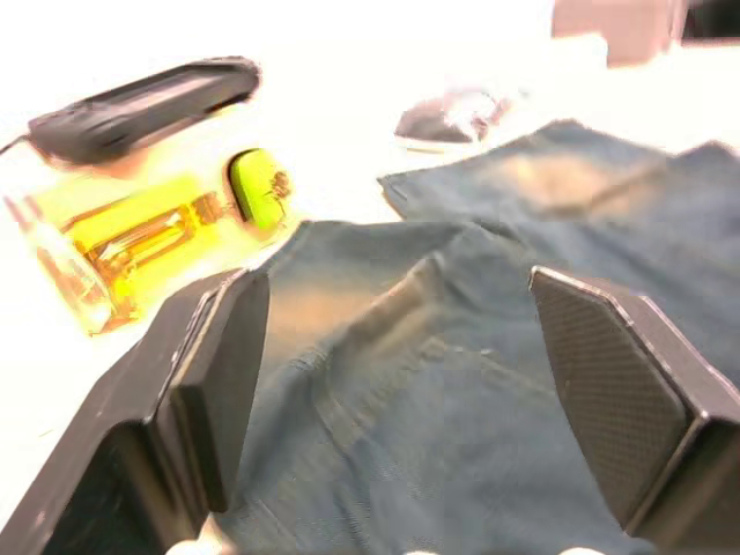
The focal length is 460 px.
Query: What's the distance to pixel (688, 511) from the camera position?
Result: The depth is 6.3cm.
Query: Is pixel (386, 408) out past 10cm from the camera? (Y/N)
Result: Y
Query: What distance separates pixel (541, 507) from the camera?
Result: Estimated at 19.5cm.
